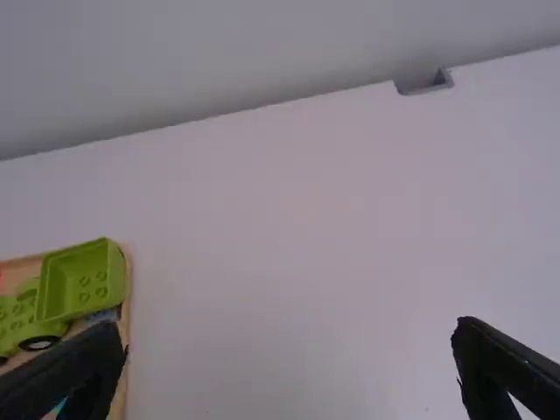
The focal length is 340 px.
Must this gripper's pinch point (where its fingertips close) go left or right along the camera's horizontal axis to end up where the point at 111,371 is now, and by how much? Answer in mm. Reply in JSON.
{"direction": "left", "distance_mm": 47}

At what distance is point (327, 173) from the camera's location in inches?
14.48

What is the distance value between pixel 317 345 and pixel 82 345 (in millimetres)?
236

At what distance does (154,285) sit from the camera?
0.329 meters

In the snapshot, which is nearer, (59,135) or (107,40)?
(107,40)

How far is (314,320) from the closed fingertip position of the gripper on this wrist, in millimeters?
211

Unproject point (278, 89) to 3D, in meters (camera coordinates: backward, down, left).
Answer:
(-0.437, -0.159, 0.011)

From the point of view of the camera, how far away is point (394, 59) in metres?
0.424

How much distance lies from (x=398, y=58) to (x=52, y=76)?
15.87 inches

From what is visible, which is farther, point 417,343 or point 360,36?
point 360,36

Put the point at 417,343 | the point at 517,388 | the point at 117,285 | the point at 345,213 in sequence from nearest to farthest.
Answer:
1. the point at 517,388
2. the point at 417,343
3. the point at 117,285
4. the point at 345,213

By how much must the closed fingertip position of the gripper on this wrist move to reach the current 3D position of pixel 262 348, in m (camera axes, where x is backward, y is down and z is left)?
(-0.196, 0.081, 0.022)

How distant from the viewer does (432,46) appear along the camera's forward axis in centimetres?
41.7

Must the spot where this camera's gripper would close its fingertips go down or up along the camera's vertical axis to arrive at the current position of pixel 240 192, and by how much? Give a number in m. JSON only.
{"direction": "up", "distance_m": 0.057}

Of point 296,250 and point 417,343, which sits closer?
point 417,343

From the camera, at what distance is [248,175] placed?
1.243 feet

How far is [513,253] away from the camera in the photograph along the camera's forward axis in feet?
0.994

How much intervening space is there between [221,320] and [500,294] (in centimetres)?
24.2

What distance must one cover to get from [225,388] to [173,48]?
0.343 metres

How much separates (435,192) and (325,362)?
7.70 inches

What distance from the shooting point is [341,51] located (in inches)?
15.93

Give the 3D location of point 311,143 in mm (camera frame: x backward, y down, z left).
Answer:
(-390, -80, -28)

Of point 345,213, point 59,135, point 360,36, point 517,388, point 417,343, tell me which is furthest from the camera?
point 59,135

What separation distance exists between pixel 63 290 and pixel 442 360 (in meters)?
0.333

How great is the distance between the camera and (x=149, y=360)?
29.7 centimetres

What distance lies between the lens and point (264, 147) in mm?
396

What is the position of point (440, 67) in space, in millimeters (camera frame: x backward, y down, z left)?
(-431, -185, -195)
